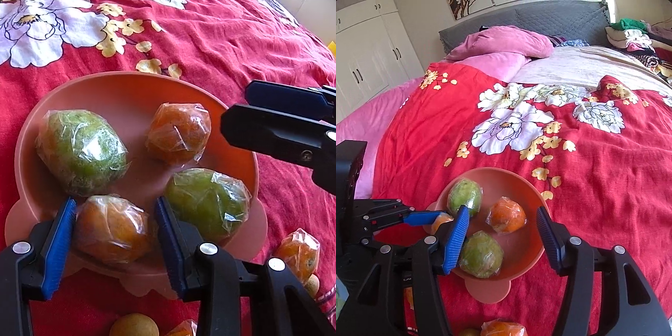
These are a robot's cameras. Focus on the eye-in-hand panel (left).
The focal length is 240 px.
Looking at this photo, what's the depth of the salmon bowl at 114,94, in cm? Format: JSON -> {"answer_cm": 15.5}
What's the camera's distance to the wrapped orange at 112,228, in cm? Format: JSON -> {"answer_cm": 9.6}
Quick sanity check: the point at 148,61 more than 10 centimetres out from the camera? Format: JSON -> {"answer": true}
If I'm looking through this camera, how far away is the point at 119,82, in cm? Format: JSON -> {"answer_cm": 15.5}
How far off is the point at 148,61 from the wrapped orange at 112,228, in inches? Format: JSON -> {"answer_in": 6.0}
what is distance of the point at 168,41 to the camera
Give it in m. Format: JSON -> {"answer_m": 0.202}
